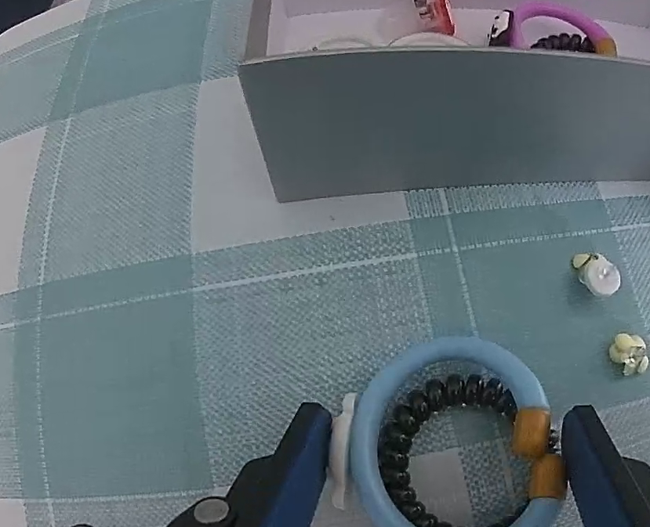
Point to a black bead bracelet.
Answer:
(437, 454)

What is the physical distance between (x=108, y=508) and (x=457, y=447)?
0.357ft

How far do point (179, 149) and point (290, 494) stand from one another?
0.425ft

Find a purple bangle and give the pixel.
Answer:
(560, 24)

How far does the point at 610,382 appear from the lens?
12.6 centimetres

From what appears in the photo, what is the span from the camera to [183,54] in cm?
19.0

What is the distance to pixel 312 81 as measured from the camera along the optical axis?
10.6 centimetres

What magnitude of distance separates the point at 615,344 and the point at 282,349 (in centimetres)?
10.2

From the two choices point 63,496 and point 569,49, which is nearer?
point 63,496

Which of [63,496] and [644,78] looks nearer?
[644,78]

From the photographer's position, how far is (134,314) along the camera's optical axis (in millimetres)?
147

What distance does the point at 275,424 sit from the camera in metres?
0.132

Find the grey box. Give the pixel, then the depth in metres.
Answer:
(525, 139), 0.130 metres

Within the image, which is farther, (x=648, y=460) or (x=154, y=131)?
(x=154, y=131)

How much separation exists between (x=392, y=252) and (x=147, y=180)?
92 mm

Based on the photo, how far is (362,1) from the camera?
0.183 metres

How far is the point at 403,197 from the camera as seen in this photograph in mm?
155

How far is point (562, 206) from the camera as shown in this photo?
0.492 ft

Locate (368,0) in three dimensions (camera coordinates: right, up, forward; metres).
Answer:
(0.012, 0.111, 0.182)

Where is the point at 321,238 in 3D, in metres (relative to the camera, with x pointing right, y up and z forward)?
(-0.001, 0.008, 0.152)
